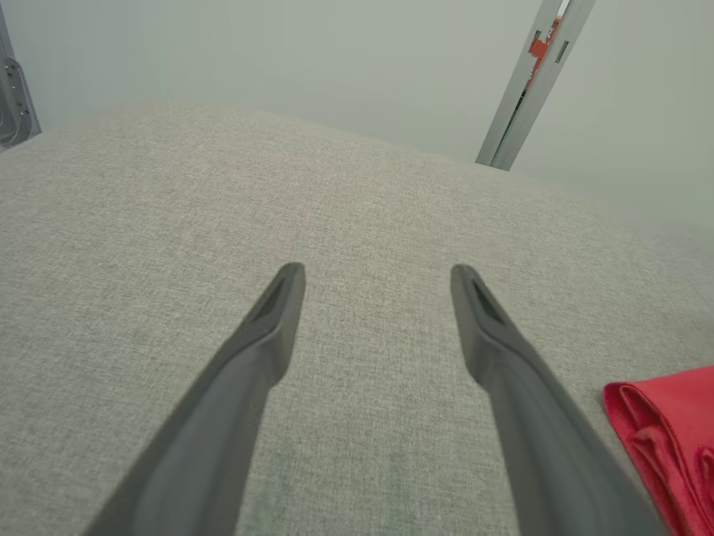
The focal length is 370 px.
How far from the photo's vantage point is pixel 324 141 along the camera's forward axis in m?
0.374

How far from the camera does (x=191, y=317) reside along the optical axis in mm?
190

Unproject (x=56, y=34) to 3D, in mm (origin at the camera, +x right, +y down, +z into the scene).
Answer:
(-591, -459, 675)

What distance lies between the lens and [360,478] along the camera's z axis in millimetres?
154

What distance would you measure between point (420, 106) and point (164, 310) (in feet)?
2.056

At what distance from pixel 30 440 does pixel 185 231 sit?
0.132 m

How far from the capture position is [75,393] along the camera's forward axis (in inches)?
6.11

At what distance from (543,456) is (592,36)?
74.8cm

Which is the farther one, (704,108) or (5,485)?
(704,108)

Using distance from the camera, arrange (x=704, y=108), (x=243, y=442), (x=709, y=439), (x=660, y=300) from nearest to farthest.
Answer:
(x=243, y=442) → (x=709, y=439) → (x=660, y=300) → (x=704, y=108)

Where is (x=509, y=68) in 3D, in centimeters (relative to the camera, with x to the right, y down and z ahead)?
(27.0, -35.3, 61.2)

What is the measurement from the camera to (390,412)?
0.571 ft

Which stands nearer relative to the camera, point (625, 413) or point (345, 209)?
point (625, 413)

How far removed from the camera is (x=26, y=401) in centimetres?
14.9

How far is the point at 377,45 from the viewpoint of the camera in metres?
0.618

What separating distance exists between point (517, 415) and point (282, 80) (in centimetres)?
74.2

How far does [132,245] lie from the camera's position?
0.218m

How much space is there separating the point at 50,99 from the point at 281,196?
0.846 m

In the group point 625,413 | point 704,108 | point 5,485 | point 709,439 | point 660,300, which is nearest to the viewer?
point 5,485

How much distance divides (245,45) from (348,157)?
1.521 feet

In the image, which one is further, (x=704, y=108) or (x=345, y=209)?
(x=704, y=108)

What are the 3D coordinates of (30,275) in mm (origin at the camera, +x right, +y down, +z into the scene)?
(-175, 4, 191)

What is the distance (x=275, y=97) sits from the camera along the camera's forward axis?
0.701 m
